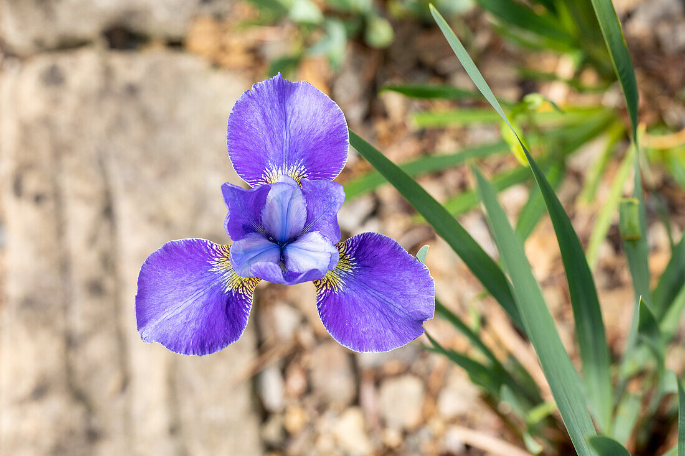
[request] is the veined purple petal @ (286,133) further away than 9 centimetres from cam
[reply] yep
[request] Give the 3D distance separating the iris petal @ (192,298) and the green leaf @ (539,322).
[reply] 9.9 centimetres
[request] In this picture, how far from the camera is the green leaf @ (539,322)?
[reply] 18.4 centimetres
